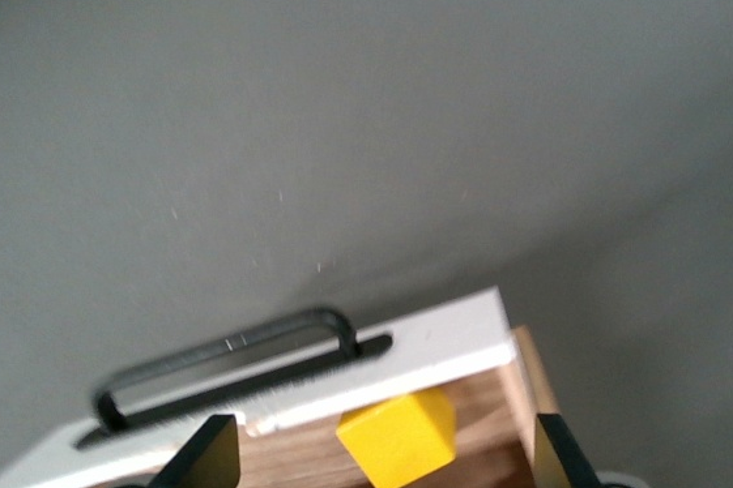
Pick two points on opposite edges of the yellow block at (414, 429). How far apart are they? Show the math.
True span ≈ 6.8 cm
Endpoints: (355, 459), (454, 409)
Apparent span = √((454 - 355)² + (459 - 409)²) = 111 px
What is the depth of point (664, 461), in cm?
46.2
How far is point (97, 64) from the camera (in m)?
0.39
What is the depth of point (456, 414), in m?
0.32
